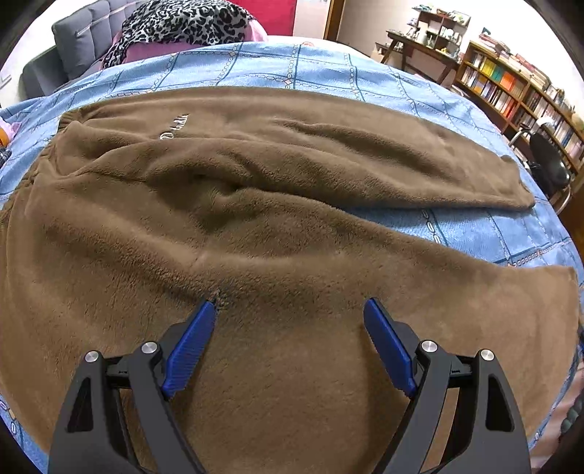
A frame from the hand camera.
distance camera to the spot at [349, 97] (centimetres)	33
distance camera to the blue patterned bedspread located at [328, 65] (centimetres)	37
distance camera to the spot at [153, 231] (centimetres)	13
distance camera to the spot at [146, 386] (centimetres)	5
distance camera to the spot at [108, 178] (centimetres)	13
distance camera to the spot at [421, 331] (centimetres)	12
